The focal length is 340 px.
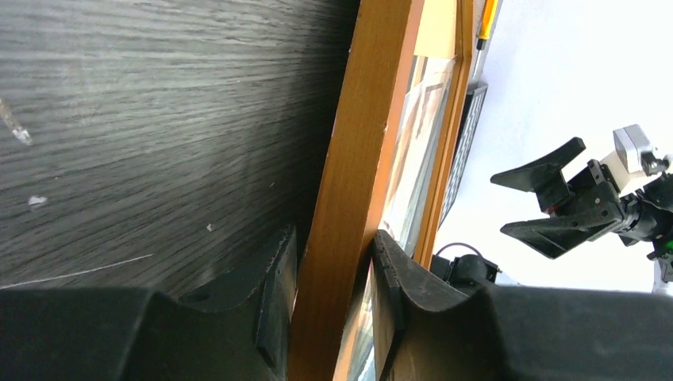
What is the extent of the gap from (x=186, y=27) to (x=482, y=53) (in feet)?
2.304

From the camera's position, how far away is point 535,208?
33.74 inches

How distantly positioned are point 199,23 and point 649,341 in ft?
0.362

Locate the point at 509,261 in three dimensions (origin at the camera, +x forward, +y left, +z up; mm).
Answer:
(934, -474, -188)

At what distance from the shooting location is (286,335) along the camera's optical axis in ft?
0.382

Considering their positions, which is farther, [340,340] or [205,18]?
[340,340]

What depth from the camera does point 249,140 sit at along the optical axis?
129mm

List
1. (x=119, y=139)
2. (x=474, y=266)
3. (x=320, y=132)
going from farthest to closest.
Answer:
(x=474, y=266) > (x=320, y=132) > (x=119, y=139)

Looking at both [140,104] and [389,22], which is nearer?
[140,104]

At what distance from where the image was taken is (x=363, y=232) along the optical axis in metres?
0.119

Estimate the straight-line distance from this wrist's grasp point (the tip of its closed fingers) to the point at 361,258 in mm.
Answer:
31

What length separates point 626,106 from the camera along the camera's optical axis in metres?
0.706

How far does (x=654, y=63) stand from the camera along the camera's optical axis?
0.664 m

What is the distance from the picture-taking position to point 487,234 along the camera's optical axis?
36.98 inches

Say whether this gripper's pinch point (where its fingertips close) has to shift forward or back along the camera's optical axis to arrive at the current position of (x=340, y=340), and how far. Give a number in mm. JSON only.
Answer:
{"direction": "back", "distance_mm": 31}

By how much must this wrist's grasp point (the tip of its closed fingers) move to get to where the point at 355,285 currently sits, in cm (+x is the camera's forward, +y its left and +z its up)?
(-2.9, -0.9, -1.5)

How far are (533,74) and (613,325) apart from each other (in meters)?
0.883

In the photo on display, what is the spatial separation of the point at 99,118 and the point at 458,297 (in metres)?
0.091

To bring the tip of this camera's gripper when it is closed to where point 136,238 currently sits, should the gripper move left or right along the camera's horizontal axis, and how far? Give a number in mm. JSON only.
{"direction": "left", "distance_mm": 55}

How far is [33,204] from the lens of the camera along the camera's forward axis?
7.2 cm

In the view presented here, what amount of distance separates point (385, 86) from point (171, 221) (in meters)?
0.084

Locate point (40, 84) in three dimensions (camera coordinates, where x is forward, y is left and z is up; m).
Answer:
(0.067, 0.059, 0.021)

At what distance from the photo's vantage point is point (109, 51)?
0.250 feet

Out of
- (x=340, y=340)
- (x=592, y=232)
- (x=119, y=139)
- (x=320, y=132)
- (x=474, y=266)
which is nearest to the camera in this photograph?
(x=119, y=139)

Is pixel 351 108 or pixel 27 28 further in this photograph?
pixel 351 108

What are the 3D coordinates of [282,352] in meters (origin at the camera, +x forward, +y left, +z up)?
(0.109, 0.017, -0.051)

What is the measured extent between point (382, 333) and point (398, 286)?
0.83 inches
